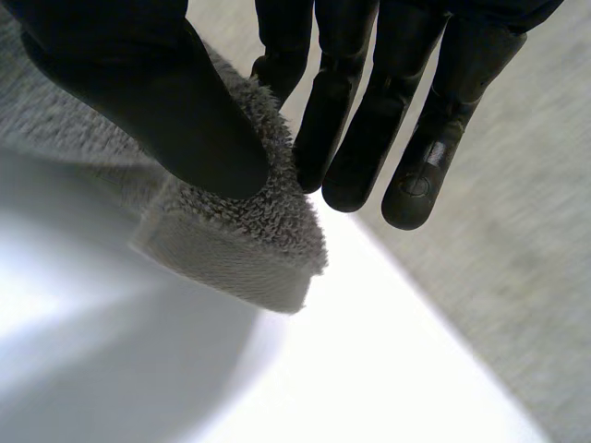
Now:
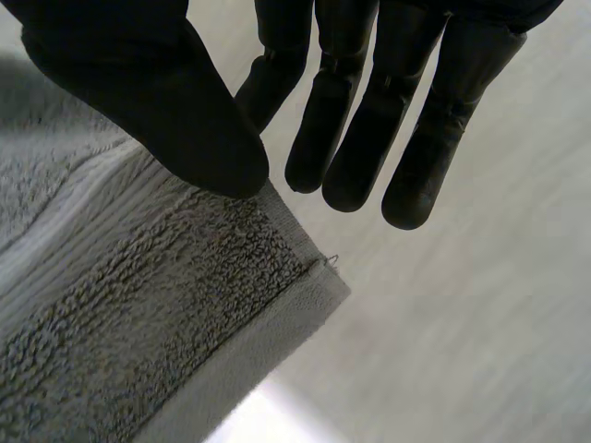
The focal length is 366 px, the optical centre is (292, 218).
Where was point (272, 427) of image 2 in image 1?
[438, 324]
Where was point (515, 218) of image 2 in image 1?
out of view
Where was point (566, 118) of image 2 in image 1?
out of view
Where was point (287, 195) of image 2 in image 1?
[482, 112]
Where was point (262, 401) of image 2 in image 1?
[426, 303]
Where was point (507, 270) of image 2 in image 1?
out of view
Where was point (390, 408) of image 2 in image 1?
[557, 333]
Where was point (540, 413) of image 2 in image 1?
out of view
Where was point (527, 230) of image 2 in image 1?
out of view
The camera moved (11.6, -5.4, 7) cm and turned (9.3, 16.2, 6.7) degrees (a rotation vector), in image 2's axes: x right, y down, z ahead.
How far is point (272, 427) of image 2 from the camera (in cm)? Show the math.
Same point in image 1: (438, 324)
Lens distortion: small
Corrected for the turn = (438, 324) rotated by (-9.3, -16.2, -6.7) degrees = (347, 370)
Shift in x = 347 - 272 = 75 px
Pixels from centre = 347 - 292 = 55 px
Depth = (focal length * move right - pixels from centre * move ahead) / shift = (366 * 11.6 - 55 * 7) / 75 = (4245.6 - 385) / 75 = 3860.6 / 75 = 51.5 cm
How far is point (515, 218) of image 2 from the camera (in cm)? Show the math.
Same point in image 1: out of view, so can't triangulate
Depth: about 50.6 cm
